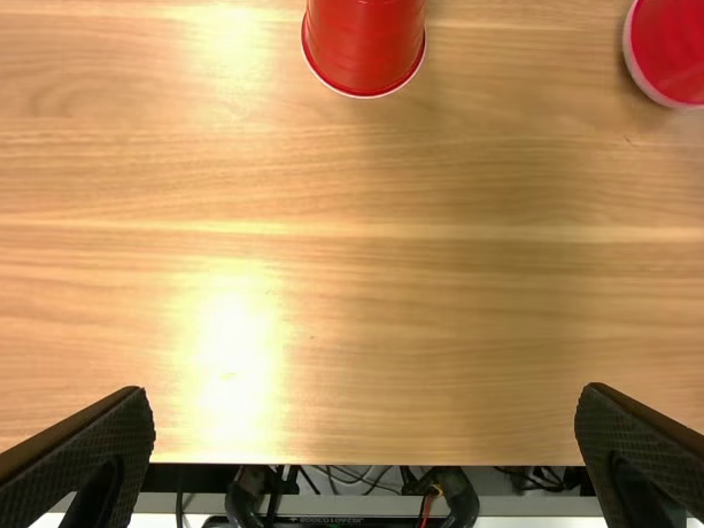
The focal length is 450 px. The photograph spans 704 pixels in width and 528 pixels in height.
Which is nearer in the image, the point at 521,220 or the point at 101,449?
the point at 101,449

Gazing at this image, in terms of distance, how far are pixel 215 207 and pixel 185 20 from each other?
0.145m

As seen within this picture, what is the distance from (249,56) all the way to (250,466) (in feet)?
1.053

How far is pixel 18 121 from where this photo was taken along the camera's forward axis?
336mm

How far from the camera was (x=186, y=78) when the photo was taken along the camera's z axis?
34.0 centimetres

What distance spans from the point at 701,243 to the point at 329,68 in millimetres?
321

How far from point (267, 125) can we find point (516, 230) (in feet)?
0.681

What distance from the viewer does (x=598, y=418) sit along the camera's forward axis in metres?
0.075

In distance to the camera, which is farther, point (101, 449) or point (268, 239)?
point (268, 239)

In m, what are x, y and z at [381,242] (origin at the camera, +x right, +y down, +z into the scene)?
(0.023, -0.016, 0.343)

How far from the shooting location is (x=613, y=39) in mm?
349

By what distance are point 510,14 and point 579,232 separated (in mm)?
180

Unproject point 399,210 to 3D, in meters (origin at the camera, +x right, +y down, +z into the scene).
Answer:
(0.036, -0.041, 0.344)

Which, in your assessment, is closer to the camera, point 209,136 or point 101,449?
point 101,449

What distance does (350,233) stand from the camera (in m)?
0.343

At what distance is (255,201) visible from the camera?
341mm

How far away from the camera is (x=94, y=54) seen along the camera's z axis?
0.338 metres

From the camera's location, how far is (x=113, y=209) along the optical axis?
33.8cm

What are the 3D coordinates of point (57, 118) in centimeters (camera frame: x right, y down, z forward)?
(-22.1, -10.9, 33.7)

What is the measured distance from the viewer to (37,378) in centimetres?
33.6

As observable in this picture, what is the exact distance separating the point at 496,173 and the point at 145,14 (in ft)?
0.968
